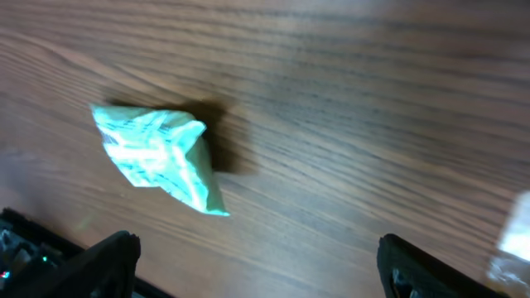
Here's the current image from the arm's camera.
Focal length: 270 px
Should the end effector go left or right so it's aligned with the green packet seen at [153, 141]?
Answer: Left.
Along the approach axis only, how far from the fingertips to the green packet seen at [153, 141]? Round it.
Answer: 4 inches.
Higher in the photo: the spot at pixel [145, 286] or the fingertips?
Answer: The fingertips.
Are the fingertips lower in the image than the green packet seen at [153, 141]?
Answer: Yes.
